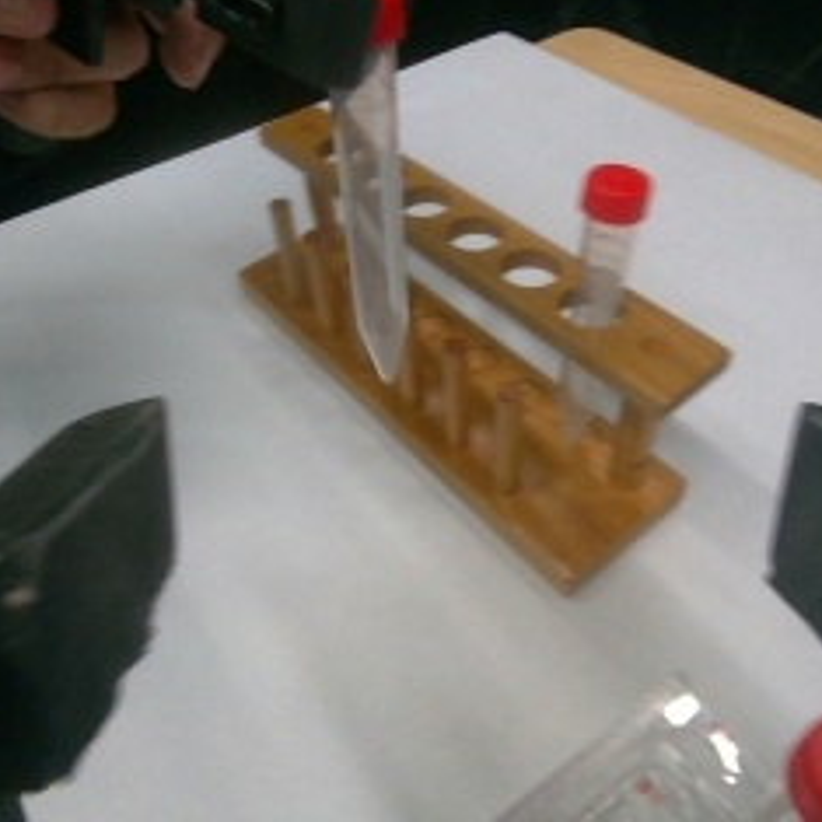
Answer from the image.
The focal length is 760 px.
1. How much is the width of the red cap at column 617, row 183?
Around 0.020 metres, I'd say.
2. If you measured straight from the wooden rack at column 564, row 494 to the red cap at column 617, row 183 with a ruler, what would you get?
Somewhere around 0.123 metres.
